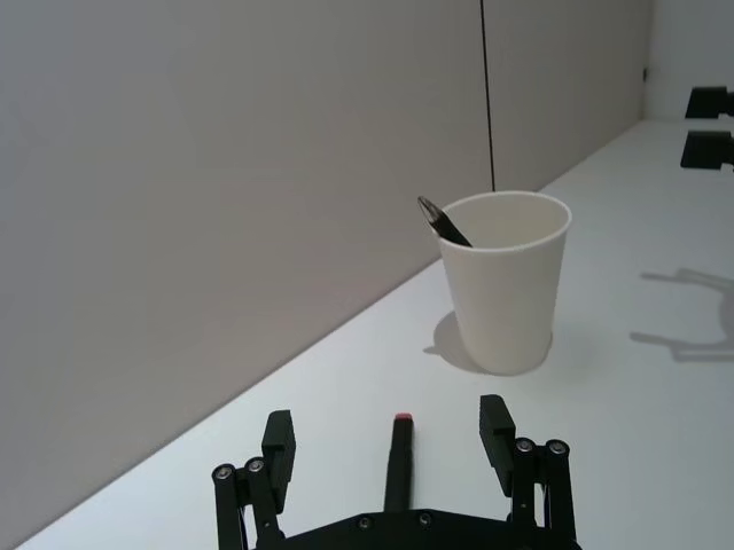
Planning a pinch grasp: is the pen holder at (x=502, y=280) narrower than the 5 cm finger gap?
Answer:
No
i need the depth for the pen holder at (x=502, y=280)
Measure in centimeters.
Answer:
Roughly 27 cm
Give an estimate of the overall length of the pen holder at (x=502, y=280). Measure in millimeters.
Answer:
Roughly 130 mm
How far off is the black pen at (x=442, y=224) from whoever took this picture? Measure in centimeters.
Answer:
Roughly 28 cm
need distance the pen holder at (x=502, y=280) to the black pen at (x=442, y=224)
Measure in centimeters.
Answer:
Roughly 5 cm
